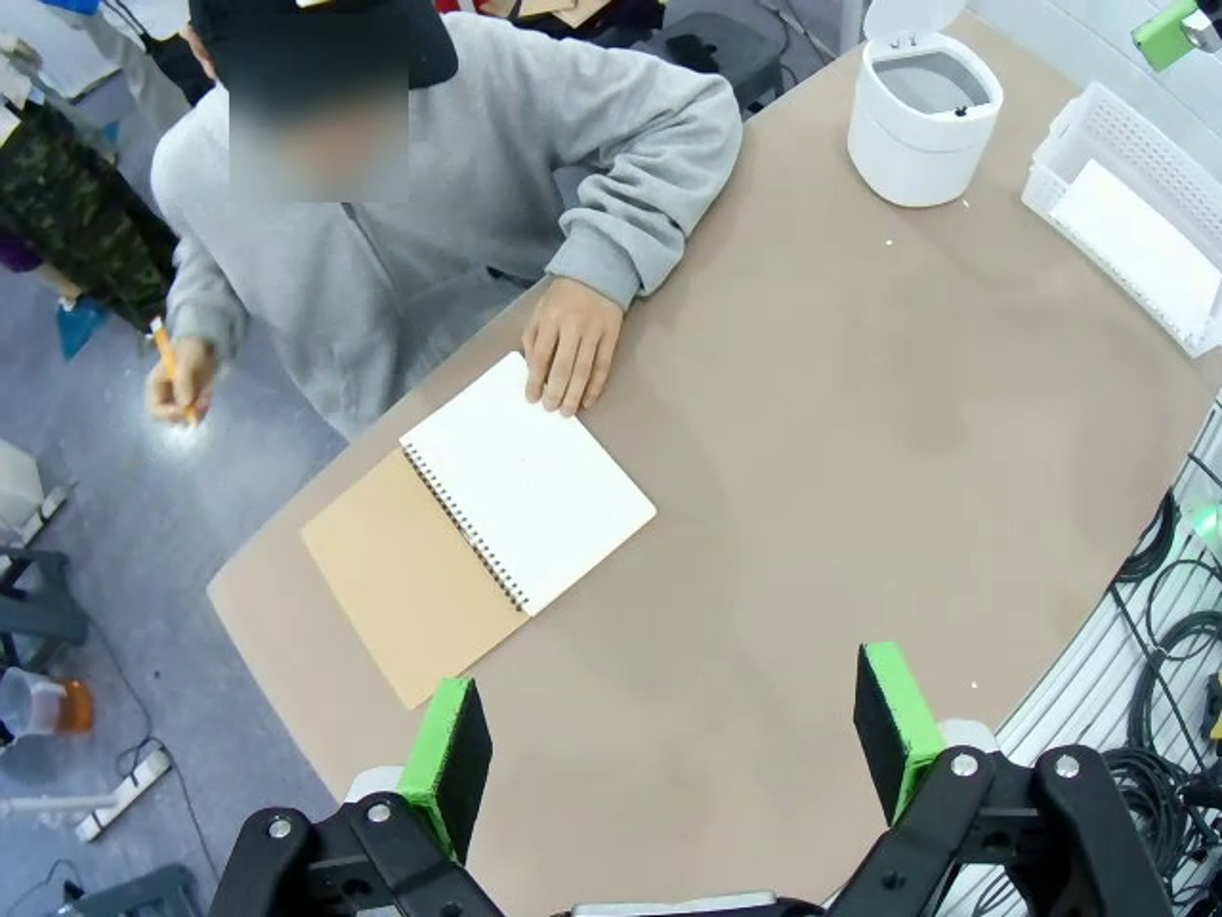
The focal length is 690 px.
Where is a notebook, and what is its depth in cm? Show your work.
Pixel: (472, 526)
Opposite edges: (350, 618), (588, 433)
Size in the image = sqrt((588 - 350)^2 + (618 - 433)^2) = 301 px
Actual size: about 27.9 cm
Depth = focal length * actual size / size in the image = 690 * 27.9 / 301 = 64.0 cm
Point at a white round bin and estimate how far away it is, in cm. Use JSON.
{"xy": [936, 132], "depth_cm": 52.5}
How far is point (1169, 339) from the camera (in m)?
0.559
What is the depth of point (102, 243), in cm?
140.3
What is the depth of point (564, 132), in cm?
62.7
